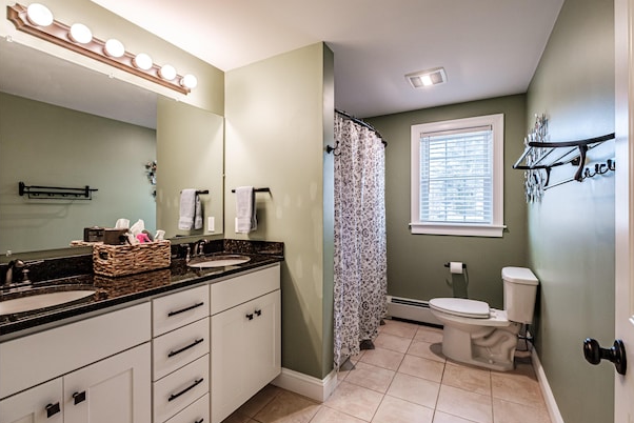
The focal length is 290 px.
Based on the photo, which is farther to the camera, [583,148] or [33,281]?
[33,281]

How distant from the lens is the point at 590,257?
1.18 meters

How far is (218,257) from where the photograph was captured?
7.04ft

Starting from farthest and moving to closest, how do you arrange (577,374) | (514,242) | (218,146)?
(514,242) → (218,146) → (577,374)

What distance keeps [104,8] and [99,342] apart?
171cm

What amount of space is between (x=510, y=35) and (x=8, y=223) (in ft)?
9.44

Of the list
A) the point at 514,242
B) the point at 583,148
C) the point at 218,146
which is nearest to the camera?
the point at 583,148

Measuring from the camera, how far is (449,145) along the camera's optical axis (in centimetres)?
310

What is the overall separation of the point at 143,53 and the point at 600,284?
257 cm

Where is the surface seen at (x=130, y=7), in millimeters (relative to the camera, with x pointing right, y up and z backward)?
(-1021, 1115, -1585)

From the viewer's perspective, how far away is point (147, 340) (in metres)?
1.22

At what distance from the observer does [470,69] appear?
2.28 metres

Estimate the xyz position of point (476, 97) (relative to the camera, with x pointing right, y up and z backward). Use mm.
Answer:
(1561, 1119, -2846)

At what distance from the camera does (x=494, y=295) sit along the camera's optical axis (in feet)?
9.45

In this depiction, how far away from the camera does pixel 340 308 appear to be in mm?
2146

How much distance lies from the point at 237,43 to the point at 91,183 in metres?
1.23

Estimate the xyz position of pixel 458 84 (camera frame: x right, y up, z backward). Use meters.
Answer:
(1.24, 1.11, -2.55)

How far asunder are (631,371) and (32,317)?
1550 mm

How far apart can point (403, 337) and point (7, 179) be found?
10.0 ft

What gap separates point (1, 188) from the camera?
128 centimetres

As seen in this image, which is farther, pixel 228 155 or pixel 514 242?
pixel 514 242

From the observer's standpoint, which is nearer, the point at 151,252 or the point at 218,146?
the point at 151,252

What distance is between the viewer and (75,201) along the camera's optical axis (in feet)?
5.00
